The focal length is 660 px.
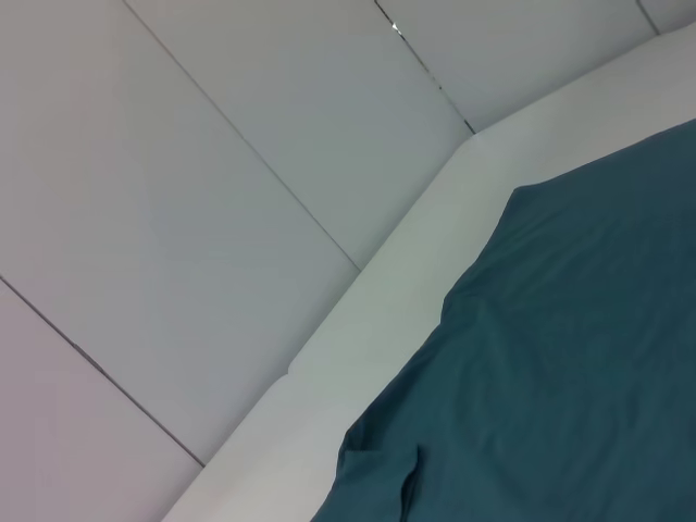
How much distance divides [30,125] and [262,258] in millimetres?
345

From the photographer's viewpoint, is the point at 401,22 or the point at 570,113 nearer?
the point at 570,113

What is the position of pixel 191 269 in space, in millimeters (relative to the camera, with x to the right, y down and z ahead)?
(-224, 8, 912)

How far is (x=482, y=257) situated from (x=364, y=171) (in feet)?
1.371

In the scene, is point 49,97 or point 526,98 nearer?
point 49,97

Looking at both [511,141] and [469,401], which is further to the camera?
[511,141]

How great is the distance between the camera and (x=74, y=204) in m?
0.841

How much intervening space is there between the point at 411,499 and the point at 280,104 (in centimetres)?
70.9

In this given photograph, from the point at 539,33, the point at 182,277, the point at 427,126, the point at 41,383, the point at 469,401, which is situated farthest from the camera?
the point at 427,126

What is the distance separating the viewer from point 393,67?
1.169 metres

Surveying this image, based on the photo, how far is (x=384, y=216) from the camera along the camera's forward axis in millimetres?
1114

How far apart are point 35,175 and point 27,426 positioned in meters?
0.302

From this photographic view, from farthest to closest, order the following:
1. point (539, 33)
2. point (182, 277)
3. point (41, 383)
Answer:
1. point (539, 33)
2. point (182, 277)
3. point (41, 383)

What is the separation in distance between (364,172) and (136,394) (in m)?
0.506

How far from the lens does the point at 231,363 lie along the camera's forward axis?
92.1cm

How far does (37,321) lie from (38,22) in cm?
37.6

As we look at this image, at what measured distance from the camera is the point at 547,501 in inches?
15.23

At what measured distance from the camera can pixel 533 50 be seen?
105.4 centimetres

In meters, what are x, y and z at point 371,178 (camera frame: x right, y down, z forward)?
(0.029, -0.143, 1.109)

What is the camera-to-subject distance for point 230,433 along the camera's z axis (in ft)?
2.959

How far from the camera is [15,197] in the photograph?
804mm

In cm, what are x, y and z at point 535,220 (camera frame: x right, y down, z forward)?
(19.6, -4.7, 71.5)

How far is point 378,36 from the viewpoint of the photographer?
1.158m
